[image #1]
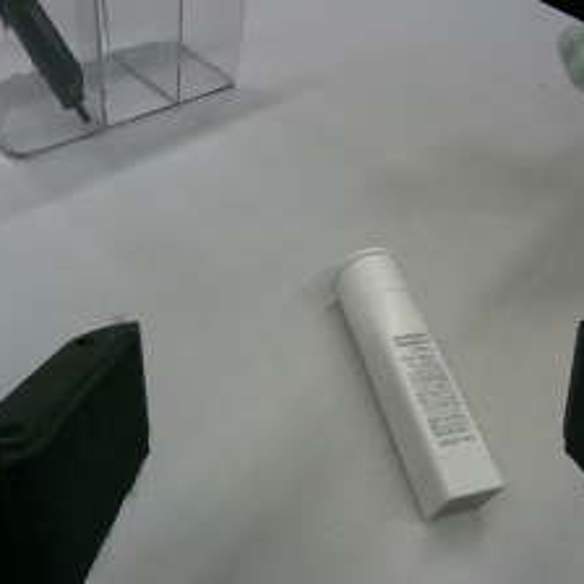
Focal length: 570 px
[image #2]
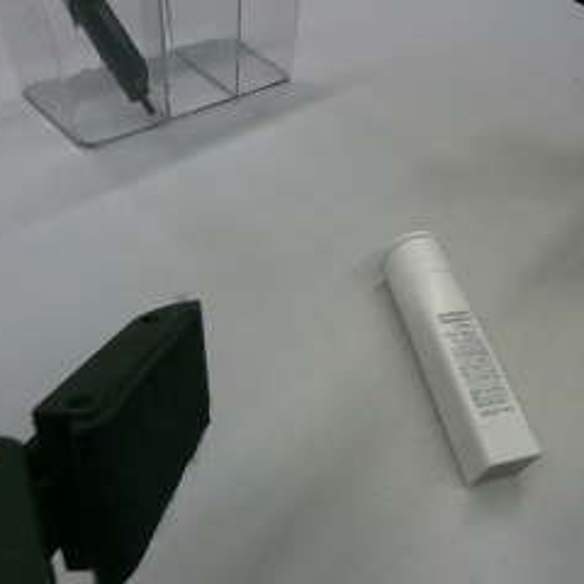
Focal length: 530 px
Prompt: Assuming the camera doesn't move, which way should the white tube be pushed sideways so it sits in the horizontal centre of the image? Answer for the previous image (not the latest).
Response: left

